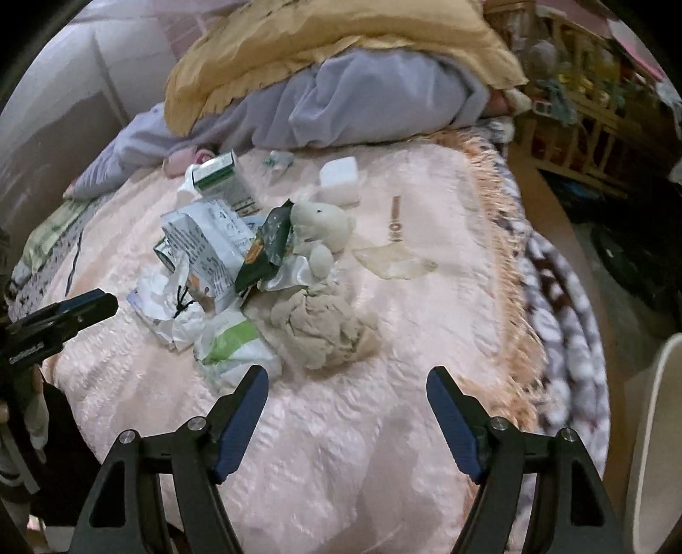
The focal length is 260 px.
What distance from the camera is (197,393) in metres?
0.18

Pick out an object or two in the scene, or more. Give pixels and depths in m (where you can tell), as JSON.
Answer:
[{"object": "green-white wrapper", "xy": [235, 345], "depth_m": 0.175}, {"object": "white block", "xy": [339, 181], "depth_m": 0.248}, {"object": "wooden crib", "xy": [597, 107]}, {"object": "white bin", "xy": [657, 426]}, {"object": "beige wad", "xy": [324, 337], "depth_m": 0.148}]

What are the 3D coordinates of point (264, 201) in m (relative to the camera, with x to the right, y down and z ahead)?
(-0.106, -0.135, 0.326)

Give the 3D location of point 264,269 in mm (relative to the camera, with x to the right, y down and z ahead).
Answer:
(-56, -23, 184)

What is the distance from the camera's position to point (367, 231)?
24.1 centimetres

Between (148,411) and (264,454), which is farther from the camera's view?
(148,411)

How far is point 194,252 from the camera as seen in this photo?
21.6 centimetres

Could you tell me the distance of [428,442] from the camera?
0.12m

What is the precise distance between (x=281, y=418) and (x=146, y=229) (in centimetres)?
44.8

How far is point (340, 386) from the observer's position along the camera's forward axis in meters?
0.16

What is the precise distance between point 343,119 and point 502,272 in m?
0.25

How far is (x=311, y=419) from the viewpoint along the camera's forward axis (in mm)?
148

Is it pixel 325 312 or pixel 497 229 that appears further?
pixel 497 229

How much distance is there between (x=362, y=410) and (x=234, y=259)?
162 millimetres

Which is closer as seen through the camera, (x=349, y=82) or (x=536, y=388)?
(x=536, y=388)

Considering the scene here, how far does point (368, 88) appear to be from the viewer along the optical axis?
9.03 inches

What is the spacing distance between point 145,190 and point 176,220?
1.615 ft

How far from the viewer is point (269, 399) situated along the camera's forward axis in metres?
0.17
